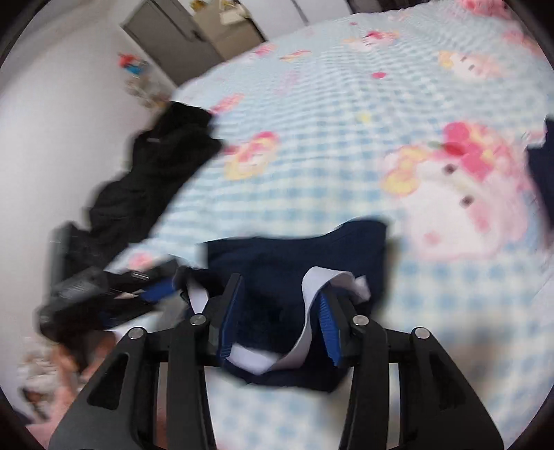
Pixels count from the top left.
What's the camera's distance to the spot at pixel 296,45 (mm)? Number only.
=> 684
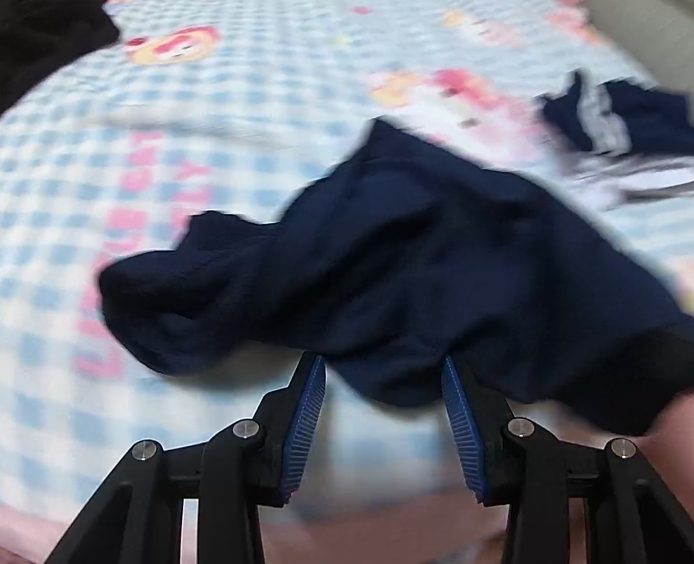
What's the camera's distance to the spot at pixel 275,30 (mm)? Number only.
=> 330
